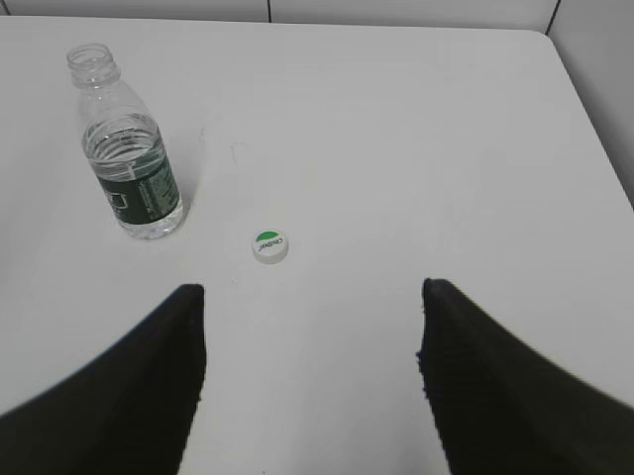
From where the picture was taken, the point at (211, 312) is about 40.3 centimetres away.
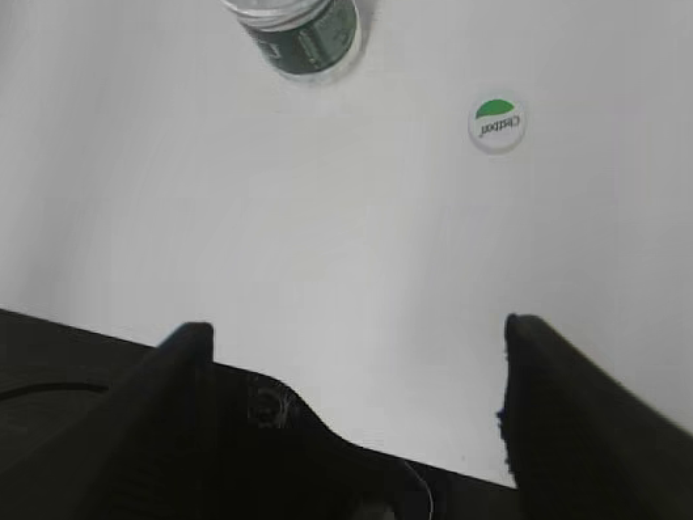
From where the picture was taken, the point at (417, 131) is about 36.2 centimetres away.
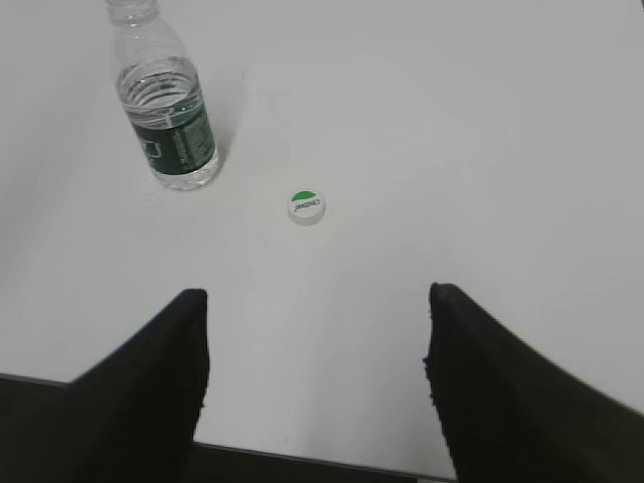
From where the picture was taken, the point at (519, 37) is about 57.1 centimetres away.
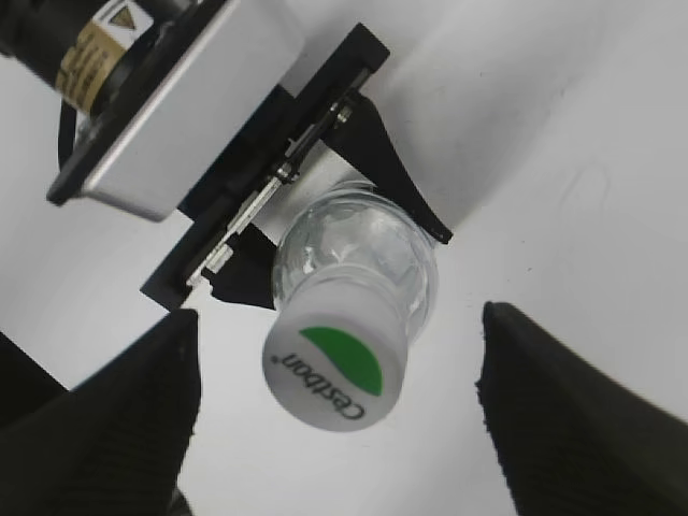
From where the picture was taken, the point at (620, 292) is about 27.6 centimetres away.
